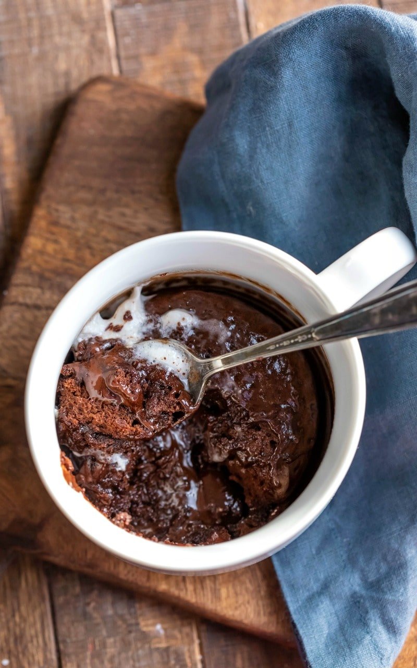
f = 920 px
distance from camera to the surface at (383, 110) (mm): 293
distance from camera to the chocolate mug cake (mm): 283
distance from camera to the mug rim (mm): 246
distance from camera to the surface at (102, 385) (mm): 258
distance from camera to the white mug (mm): 259
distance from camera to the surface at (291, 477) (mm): 267
